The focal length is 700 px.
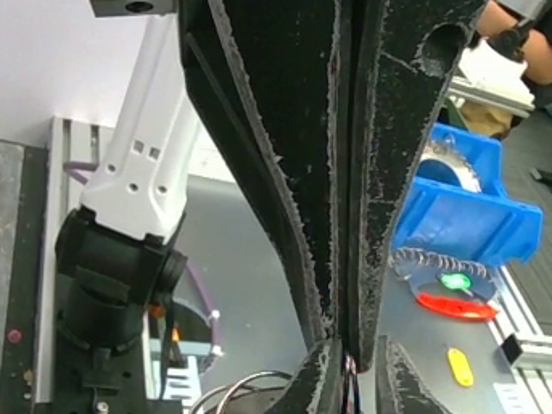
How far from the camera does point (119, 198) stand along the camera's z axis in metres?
0.483

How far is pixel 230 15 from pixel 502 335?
2.583 feet

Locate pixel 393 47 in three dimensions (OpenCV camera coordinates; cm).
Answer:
(1.9, -2.5, 10.9)

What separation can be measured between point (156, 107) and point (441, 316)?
18.80 inches

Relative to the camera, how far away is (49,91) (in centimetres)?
79.7

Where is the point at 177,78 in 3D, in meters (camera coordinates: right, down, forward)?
(-0.057, -0.077, 0.440)

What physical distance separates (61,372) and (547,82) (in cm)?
121.3

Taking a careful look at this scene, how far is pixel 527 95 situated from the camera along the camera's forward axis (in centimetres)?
143.3

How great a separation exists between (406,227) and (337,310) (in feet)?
2.306

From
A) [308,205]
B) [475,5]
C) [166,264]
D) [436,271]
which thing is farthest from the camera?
[436,271]

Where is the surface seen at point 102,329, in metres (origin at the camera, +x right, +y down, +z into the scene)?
(-0.135, 0.098, 0.563)

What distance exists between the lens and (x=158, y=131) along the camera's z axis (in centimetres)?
45.7

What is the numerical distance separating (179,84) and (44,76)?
395 mm

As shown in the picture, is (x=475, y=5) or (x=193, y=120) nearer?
(x=475, y=5)

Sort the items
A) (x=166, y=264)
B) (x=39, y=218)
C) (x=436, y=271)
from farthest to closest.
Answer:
(x=436, y=271) → (x=39, y=218) → (x=166, y=264)

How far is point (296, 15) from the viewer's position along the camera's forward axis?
102mm

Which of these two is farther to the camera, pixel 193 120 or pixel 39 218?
pixel 39 218

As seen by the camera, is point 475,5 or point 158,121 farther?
point 158,121

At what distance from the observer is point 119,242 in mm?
496

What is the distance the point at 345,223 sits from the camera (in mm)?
130

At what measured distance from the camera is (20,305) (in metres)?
0.603

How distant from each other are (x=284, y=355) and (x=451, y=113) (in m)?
0.611

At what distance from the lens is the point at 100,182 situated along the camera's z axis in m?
0.484
